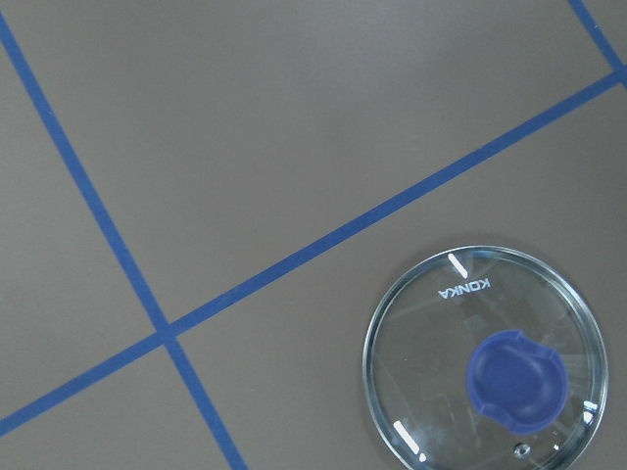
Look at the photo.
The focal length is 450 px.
What distance is pixel (305, 290) from the camera at in cm? Just the number.
=> 34.4
What distance is pixel (72, 211) from the camera at in cm? Just the number.
=> 34.7
What distance is pixel (273, 249) from the camera at in cm? Just the number.
=> 34.7
What distance is pixel (502, 202) from the camera at in cm? Just the number.
=> 35.3
What distance is pixel (145, 410) from the camera at in cm? Just the number.
=> 33.3
What distance is pixel (120, 179) from the camera at in cm? Just the number.
=> 35.0
So how far away from us is pixel (316, 42) in this picture in cm? Just the number.
=> 36.4
